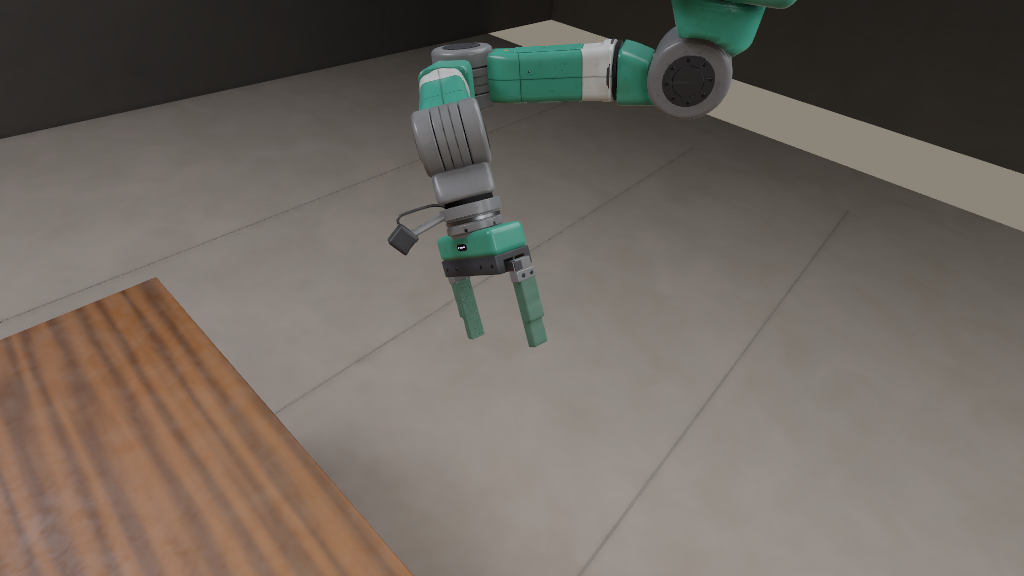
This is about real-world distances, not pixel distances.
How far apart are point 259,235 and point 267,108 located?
66.56 inches

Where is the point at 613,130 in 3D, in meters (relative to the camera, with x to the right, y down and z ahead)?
(0.845, -1.312, 4.165)

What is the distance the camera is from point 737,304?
2654 millimetres

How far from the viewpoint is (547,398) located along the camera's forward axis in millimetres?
2095

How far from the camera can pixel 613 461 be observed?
190.6cm

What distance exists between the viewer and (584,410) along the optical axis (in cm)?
206.7

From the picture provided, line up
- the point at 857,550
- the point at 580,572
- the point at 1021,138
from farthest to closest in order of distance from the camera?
1. the point at 1021,138
2. the point at 857,550
3. the point at 580,572

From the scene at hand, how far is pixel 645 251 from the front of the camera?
293.4 cm

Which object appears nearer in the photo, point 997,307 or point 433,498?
point 433,498

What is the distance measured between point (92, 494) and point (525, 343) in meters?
1.652

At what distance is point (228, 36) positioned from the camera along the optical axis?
388.3 centimetres

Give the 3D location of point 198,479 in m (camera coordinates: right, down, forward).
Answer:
(-0.563, 0.344, 0.898)

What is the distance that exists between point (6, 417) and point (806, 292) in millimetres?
3190

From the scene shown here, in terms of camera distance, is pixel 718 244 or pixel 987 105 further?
pixel 987 105

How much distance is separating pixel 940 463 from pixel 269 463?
8.148 ft

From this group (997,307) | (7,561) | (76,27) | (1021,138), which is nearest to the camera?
(7,561)

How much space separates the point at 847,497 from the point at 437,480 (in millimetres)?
1536

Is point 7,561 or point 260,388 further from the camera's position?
point 260,388

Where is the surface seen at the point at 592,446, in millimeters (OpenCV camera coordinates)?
(313, 617, 1946)

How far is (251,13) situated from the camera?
3922mm

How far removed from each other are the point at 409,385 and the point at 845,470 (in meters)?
1.770

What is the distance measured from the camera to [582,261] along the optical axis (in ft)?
9.216

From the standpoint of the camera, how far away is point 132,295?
121.3cm
